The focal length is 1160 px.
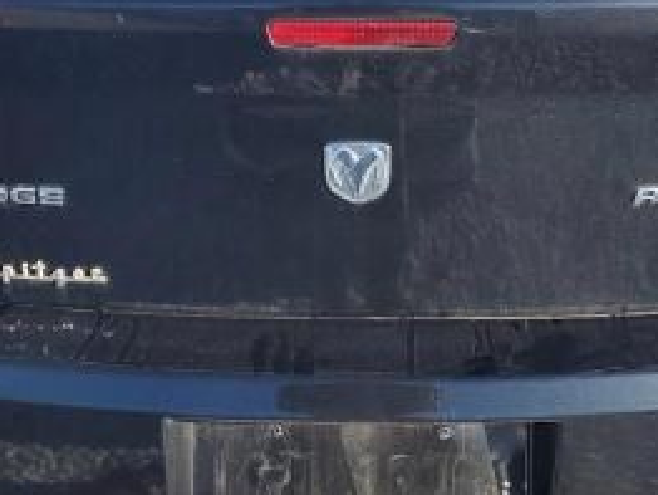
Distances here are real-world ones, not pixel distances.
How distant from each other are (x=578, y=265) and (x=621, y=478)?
0.27 metres

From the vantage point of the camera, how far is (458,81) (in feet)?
4.59

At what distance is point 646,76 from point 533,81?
0.14 metres

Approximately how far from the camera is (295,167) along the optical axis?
4.71 feet

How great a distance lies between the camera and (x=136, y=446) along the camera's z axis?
1467 mm

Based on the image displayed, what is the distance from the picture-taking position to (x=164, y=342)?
150cm

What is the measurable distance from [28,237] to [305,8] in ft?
1.53

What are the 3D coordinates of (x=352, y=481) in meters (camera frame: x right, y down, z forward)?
(0.03, 0.29, 1.49)

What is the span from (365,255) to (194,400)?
28cm

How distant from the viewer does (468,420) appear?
56.4 inches

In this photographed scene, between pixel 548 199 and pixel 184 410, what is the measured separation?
20.5 inches

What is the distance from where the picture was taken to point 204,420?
1.45 meters

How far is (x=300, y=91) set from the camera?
140 cm

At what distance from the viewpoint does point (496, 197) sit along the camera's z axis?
1.45 metres

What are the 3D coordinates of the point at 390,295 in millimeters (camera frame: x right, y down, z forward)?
(79, 60, 1489)

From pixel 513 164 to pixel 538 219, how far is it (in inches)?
3.2

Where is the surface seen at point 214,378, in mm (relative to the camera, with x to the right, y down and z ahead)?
(-140, 159, 1450)

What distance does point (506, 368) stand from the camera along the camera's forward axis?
4.74 ft
